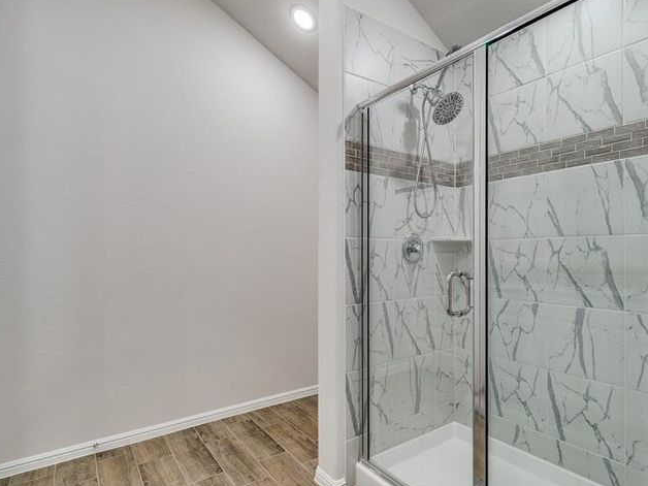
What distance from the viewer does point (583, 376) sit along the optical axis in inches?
64.9

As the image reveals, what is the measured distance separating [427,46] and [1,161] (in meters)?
2.25

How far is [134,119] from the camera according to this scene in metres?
2.40

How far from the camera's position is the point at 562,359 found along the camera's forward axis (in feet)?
5.63

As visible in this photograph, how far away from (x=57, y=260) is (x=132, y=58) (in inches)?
47.9

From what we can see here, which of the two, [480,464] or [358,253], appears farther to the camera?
[358,253]

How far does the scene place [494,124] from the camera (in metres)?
1.50

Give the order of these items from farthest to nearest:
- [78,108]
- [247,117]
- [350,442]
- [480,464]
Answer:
[247,117] > [78,108] > [350,442] > [480,464]

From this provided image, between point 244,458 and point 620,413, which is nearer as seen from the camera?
point 620,413

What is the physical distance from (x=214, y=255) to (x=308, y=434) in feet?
4.18

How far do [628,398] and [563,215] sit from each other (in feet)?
2.64

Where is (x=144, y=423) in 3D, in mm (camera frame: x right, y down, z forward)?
(-1046, 1072, 2401)

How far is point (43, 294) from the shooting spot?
7.03 ft

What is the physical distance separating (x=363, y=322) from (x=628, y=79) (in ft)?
4.94

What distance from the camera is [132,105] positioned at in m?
2.40

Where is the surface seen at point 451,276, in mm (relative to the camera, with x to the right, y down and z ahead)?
(595, 154, 1776)

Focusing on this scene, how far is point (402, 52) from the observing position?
2.07 metres

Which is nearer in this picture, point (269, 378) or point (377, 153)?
point (377, 153)

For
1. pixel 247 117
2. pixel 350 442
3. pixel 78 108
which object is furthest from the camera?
pixel 247 117

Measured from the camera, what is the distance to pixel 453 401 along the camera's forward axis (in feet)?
6.42

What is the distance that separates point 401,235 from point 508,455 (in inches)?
41.9

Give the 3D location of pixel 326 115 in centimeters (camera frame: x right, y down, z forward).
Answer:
(2, -61, 192)

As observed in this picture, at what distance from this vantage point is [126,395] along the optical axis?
7.70 ft
